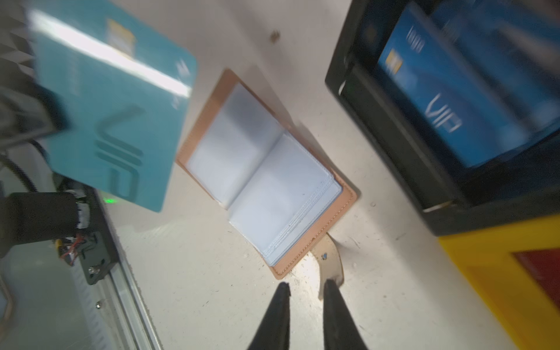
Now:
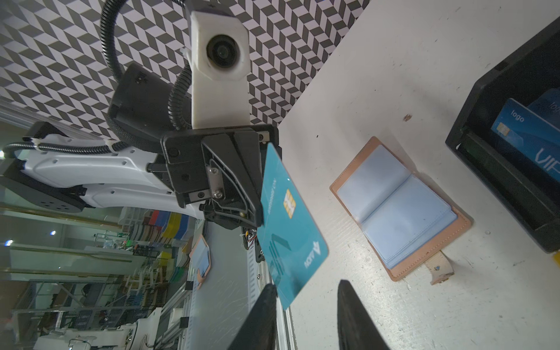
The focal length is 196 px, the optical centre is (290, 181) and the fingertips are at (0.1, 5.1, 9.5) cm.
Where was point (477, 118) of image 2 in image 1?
[363, 42]
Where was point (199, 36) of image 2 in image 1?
out of view
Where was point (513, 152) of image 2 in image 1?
[402, 99]
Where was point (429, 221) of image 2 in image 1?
[309, 196]
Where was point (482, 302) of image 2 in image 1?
[369, 285]
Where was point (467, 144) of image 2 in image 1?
[351, 85]
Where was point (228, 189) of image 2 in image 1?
out of view
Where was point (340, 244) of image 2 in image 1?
[208, 240]
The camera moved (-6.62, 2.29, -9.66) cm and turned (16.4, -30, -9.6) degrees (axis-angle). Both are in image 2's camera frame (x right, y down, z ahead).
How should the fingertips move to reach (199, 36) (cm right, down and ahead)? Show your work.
In image 1: out of view, so can't triangulate
Depth by eye ≈ 12.7 cm
Right of the camera ≈ -5.9 cm
Down from the camera ≈ -8.8 cm
From the fingertips = (right, down, depth) − fingertips = (-5.9, -8.8, 12.7) − (0.1, 5.1, 9.5) = (-6.0, -13.9, 3.2) cm
Between the fingers? no
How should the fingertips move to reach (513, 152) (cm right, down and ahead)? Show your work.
In image 1: (402, 99)
Lens distortion: small
With the camera's turn undone = (402, 99) rotated by (-16.4, 30, 9.6) degrees = (618, 169)
Shift in x = 618 − 513 = 105 px
Pixels from centre = 618 − 290 = 328 px
Depth = (focal length × move right − pixels from centre × move ahead) / shift = (196 × (-6.62) − 328 × (-9.66)) / 105 = (-1297.52 − (-3168.48)) / 105 = 1870.96 / 105 = 17.8 cm
Right of the camera = (x − centre x) × depth / focal length = (513 − 290) × 17.8 / 196 = 20.3 cm
Down from the camera = (y − centre y) × depth / focal length = (152 − 181) × 17.8 / 196 = -2.6 cm
From the fingertips = (right, down, depth) − fingertips = (20.3, -2.6, 17.8) − (0.1, 5.1, 9.5) = (20.2, -7.7, 8.3) cm
Between the fingers? no
